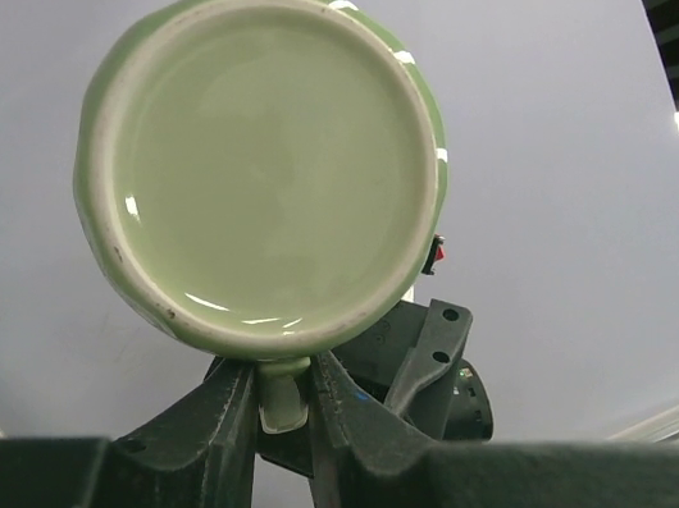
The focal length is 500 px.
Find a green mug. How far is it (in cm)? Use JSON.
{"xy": [261, 161], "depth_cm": 10.4}
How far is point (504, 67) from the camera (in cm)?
60.3
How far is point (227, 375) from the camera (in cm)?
11.0
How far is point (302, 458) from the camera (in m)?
0.224
